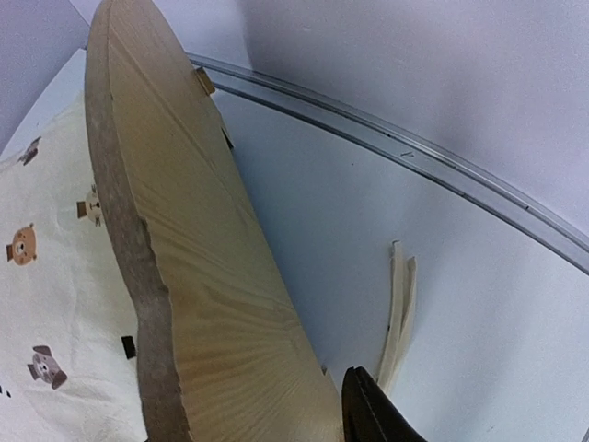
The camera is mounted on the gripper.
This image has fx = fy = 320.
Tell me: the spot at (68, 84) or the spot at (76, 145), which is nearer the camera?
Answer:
Of the spot at (68, 84) and the spot at (76, 145), the lower depth value goes to the spot at (76, 145).
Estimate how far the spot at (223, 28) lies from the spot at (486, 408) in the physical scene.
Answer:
The straight-line distance between the spot at (486, 408) and the spot at (223, 28) is 0.536 m.
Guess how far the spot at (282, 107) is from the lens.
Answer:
The z-distance from the camera to the spot at (282, 107) is 0.374 m.
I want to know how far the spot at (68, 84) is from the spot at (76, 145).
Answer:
Going straight from the spot at (68, 84) to the spot at (76, 145) covers 0.467 m.
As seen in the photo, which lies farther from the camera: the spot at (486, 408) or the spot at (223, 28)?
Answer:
When the spot at (486, 408) and the spot at (223, 28) are compared by camera distance, the farther is the spot at (223, 28).
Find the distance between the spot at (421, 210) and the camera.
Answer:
The spot at (421, 210) is at a depth of 0.304 m.
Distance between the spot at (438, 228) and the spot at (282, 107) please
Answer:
Measured point to point, the spot at (438, 228) and the spot at (282, 107) are 0.231 m apart.
